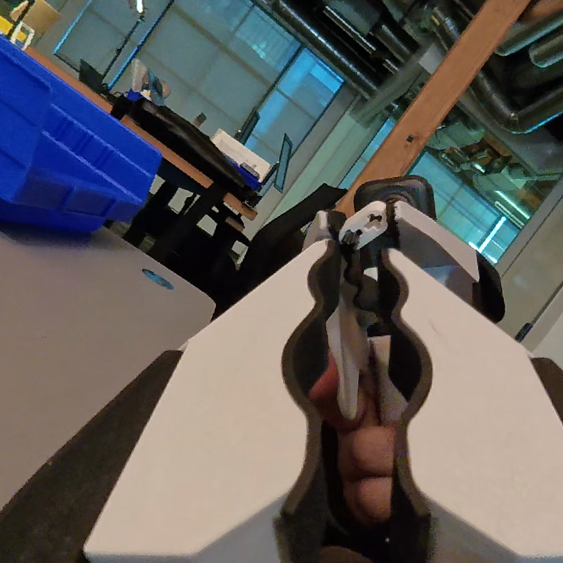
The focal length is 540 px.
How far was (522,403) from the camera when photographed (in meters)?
0.08

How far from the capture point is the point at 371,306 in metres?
0.17

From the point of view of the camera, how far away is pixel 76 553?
6.8 centimetres

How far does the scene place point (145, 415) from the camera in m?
0.09

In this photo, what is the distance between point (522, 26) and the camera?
287.5 centimetres

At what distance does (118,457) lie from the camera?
0.263ft

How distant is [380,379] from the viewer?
22.9 centimetres

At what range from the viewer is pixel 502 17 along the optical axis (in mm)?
2753

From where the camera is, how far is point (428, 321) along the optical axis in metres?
0.10
